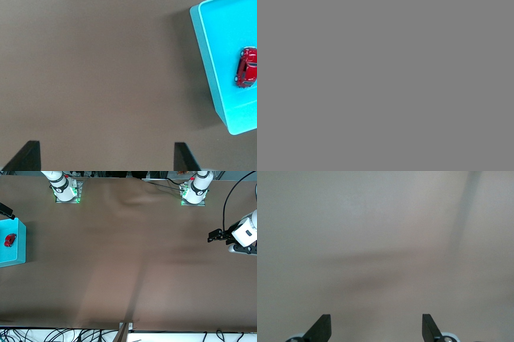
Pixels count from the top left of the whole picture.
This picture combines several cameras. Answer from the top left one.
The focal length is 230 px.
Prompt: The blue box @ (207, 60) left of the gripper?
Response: No.

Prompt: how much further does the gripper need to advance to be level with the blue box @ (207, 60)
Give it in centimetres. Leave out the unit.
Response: 37.0

